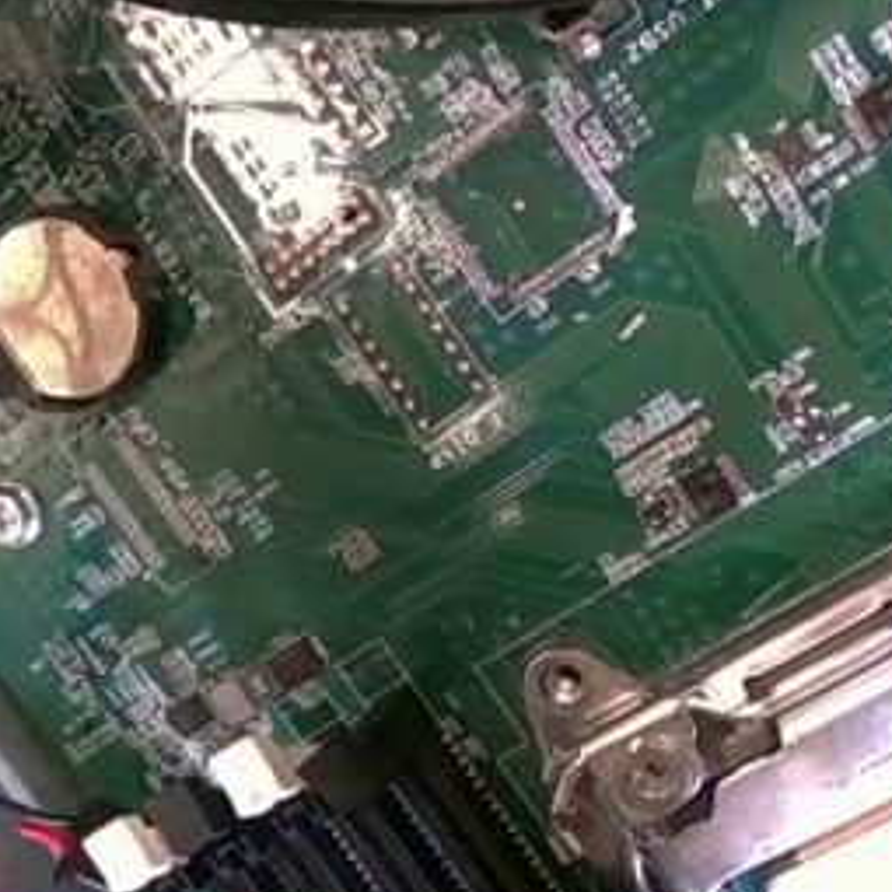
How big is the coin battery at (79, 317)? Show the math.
Real span ~ 2.1 cm
Opposite edges: (12, 225), (128, 383)
Apparent span = sqrt((128 - 12)**2 + (383 - 225)**2) = 196 px
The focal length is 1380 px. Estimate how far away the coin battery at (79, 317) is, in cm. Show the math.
Depth = focal length * real span / apparent span = 1380 * 2.1 / 196 = 14.8 cm
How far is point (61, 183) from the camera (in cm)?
15.3
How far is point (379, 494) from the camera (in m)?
0.156
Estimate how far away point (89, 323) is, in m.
0.152
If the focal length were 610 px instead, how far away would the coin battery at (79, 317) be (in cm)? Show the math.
Depth = focal length * real span / apparent span = 610 * 2.1 / 196 = 6.5 cm
